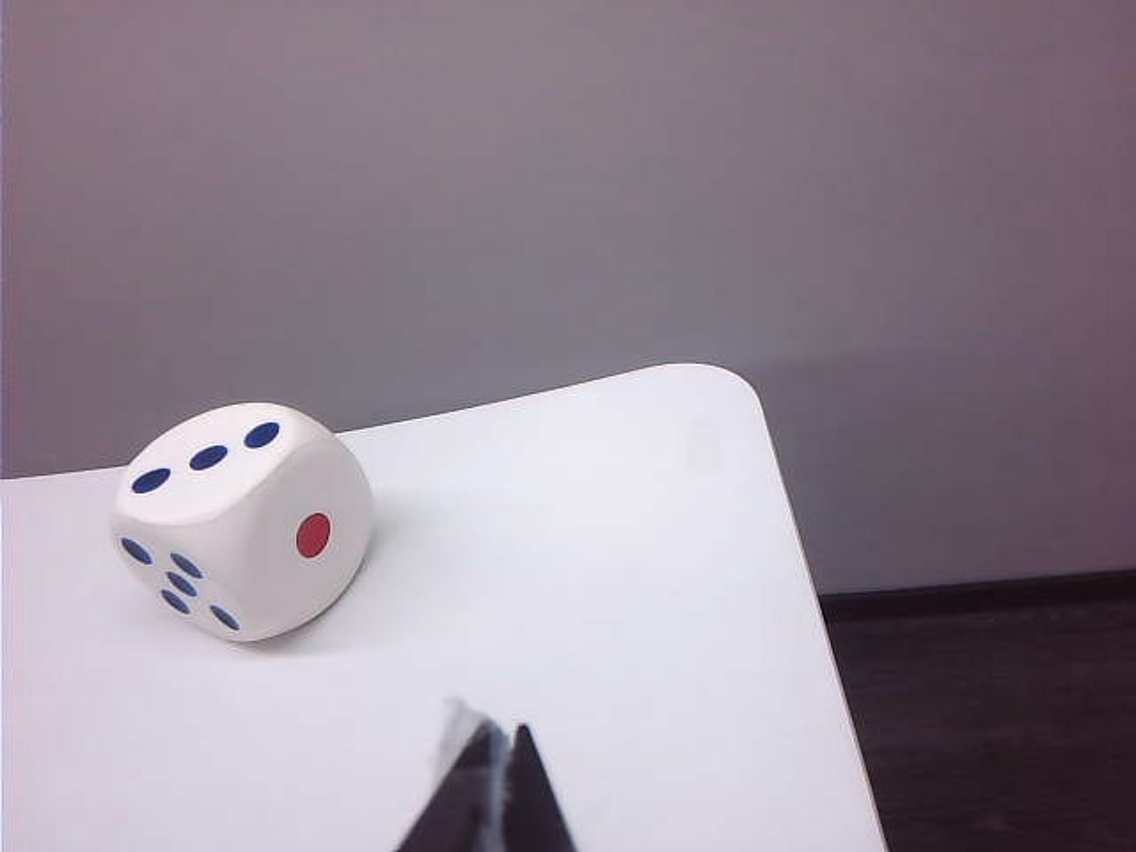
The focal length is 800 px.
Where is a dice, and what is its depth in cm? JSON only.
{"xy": [242, 522], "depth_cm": 32.9}
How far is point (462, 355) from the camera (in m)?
0.866
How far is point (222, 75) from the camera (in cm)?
68.4
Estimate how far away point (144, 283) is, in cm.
81.7
